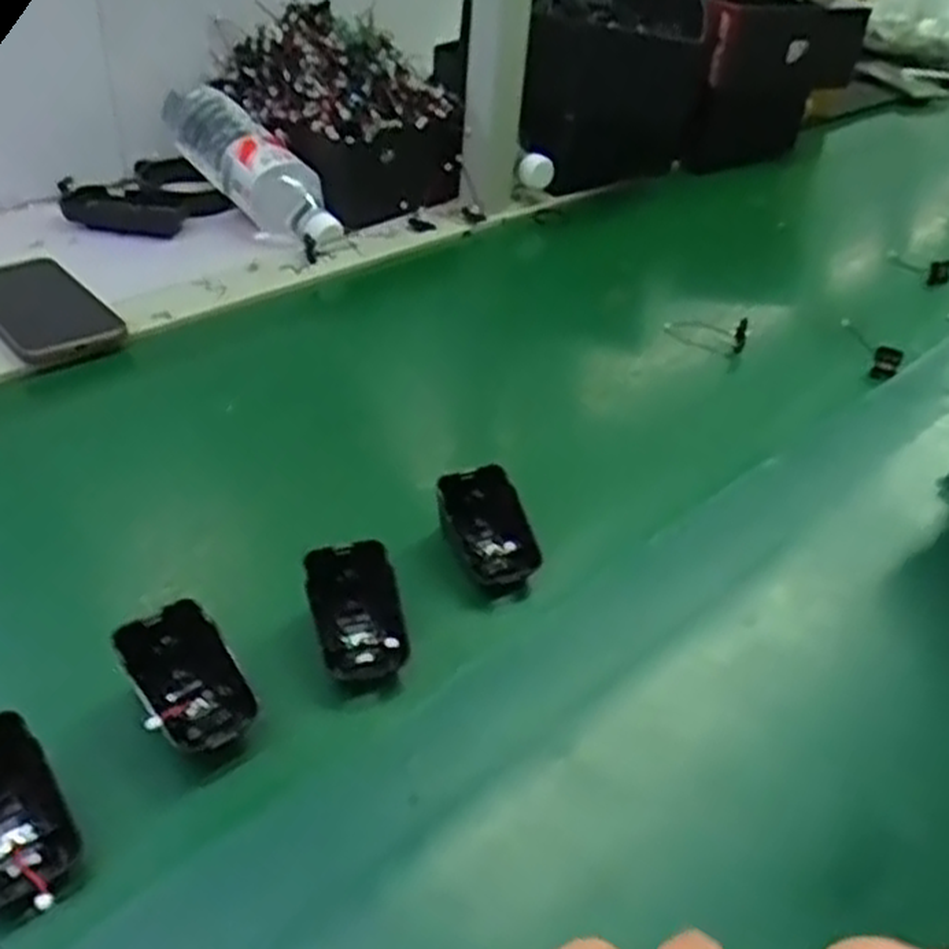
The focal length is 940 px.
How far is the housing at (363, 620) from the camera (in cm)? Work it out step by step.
Opposite edges: (341, 545), (372, 682)
Real span ≈ 7.1 cm
Span in the image = sqrt((372 - 341)^2 + (682 - 545)^2) = 140 px
Depth = focal length * real span / span in the image = 940 * 7.1 / 140 = 47.7 cm
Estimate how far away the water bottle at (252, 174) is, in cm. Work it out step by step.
Opposite edges: (171, 90), (328, 242)
Real span ≈ 20.1 cm
Span in the image = sqrt((328 - 171)^2 + (242 - 90)^2) = 219 px
Depth = focal length * real span / span in the image = 940 * 20.1 / 219 = 86.3 cm
